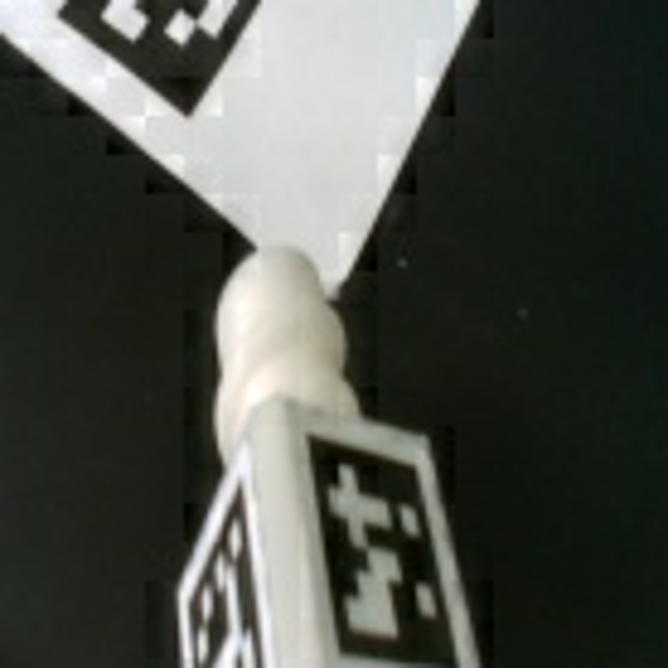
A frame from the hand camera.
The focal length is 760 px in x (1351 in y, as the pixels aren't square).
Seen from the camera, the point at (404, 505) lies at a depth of 10.7 centimeters.
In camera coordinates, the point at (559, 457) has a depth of 14.9 centimeters.
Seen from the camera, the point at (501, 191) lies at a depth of 17.5 centimeters.
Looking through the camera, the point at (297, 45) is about 19.5 centimeters away.
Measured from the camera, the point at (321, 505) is 9.9 centimeters away.
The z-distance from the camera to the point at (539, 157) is 17.9 centimeters.
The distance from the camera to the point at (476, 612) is 13.8 centimeters.
